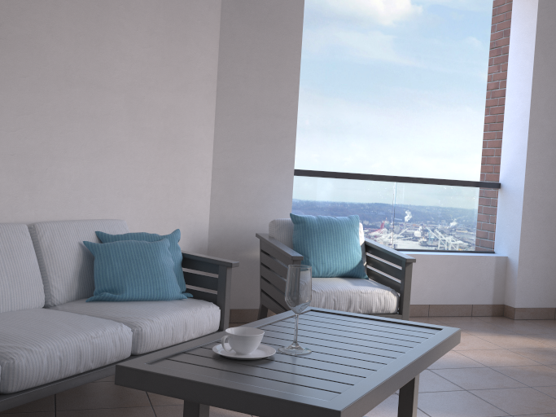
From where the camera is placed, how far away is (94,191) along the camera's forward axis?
396 centimetres

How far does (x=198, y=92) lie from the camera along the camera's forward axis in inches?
187

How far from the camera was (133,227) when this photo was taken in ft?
14.0

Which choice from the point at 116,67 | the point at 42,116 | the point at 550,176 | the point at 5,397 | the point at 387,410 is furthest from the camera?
the point at 550,176

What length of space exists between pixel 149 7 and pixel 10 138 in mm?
1263

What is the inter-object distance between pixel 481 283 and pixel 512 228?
0.52 m

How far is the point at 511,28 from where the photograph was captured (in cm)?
596

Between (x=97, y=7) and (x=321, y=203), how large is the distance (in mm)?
2364

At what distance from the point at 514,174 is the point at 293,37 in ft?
7.17

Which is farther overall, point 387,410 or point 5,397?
point 387,410

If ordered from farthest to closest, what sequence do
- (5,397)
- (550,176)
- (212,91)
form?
(550,176) → (212,91) → (5,397)

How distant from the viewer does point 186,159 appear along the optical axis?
468 centimetres

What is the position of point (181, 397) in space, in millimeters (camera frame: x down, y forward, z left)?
(522, 2008, 264)

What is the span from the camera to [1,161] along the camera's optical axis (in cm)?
340

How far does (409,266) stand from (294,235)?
78 cm

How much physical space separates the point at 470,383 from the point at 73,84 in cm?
261

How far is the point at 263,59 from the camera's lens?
5008 millimetres

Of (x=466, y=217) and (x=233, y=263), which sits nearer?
(x=233, y=263)

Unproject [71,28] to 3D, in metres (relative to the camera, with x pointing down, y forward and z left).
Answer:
(-0.91, 3.72, 1.04)

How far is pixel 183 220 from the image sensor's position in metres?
4.70

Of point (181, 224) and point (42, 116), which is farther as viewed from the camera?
point (181, 224)

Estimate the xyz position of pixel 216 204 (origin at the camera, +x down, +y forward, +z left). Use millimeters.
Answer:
(-31, 4975, 416)

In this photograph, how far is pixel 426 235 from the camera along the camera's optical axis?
585 cm
